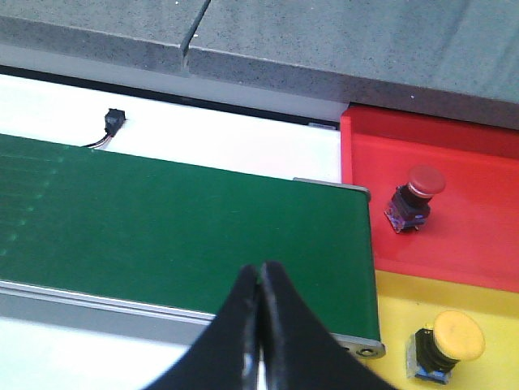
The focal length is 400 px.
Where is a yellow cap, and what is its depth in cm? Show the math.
Position in the image: (458, 336)
Endpoints: (434, 335), (482, 335)
Size in the image = 482 - 434 = 48 px
True size: about 3.6 cm
Distance from the camera = focal length * true size / size in the image = 400 * 3.6 / 48 = 30.0 cm
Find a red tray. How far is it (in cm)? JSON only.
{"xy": [467, 241], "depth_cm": 44.0}
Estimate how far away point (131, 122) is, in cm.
51.8
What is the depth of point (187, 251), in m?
0.326
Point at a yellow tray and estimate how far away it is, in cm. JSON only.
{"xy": [411, 301], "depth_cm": 38.4}
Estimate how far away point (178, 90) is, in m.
0.550
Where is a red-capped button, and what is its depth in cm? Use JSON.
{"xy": [426, 179], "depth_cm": 39.4}
